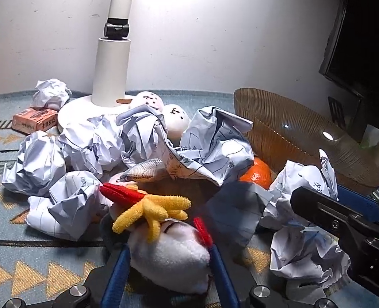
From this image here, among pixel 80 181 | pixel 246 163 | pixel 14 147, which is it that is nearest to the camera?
pixel 246 163

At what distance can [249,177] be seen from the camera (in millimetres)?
198

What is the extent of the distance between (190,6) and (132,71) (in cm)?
15.7

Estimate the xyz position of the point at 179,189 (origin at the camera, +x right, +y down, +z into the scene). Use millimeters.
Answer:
(-7, 23, 142)

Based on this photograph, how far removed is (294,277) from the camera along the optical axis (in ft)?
0.43

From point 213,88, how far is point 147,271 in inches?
15.05

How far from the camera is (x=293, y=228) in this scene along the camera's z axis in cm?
15.2

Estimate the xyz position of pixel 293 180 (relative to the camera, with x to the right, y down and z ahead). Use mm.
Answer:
(72, 15, 143)

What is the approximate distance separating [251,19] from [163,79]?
211 millimetres

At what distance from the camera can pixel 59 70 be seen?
32.3cm

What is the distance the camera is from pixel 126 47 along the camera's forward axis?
10.82 inches

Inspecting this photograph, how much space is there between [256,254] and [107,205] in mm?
132

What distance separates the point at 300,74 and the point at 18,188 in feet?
1.82

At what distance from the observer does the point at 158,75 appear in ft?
1.27

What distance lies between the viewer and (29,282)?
0.338 feet

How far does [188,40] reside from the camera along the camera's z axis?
0.36 meters

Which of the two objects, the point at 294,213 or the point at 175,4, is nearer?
the point at 294,213

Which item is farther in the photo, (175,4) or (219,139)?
(175,4)

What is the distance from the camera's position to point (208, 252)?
0.11 metres

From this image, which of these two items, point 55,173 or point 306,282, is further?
point 55,173

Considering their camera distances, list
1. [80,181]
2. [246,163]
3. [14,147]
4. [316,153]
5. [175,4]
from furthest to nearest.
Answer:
1. [316,153]
2. [175,4]
3. [14,147]
4. [80,181]
5. [246,163]

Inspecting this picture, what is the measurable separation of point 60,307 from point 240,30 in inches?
17.88

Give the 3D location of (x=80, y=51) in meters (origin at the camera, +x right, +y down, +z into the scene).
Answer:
(-0.175, -0.180, 0.319)
